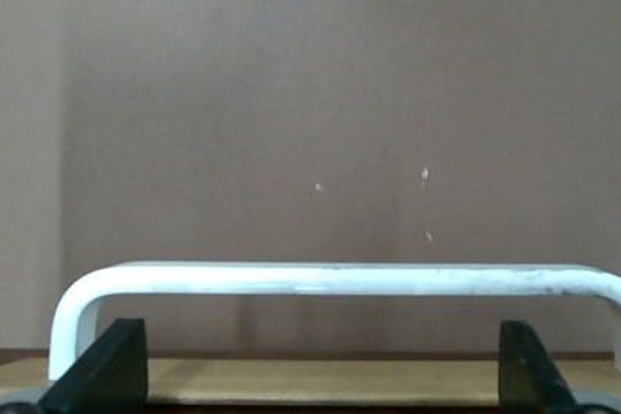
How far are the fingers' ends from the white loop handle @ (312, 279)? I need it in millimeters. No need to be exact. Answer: about 25mm
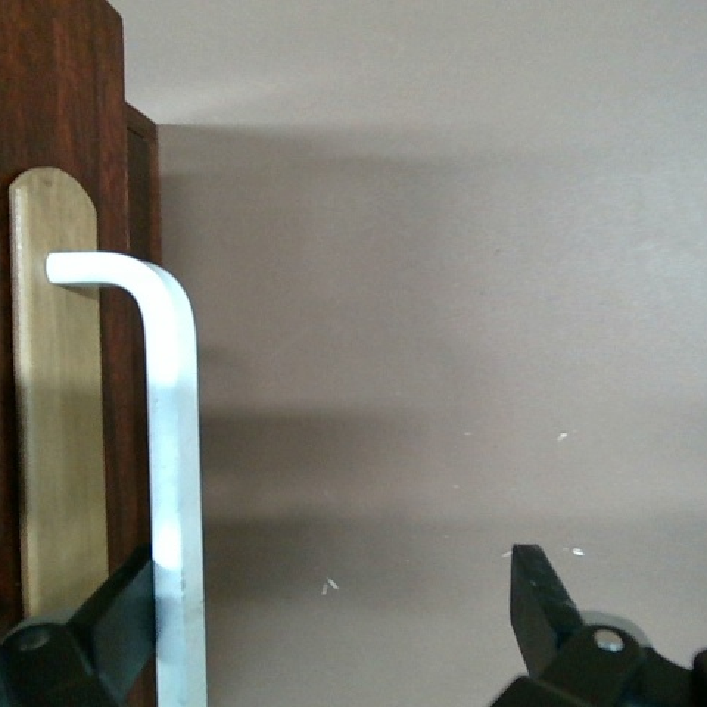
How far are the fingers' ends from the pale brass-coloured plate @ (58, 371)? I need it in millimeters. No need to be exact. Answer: about 94mm
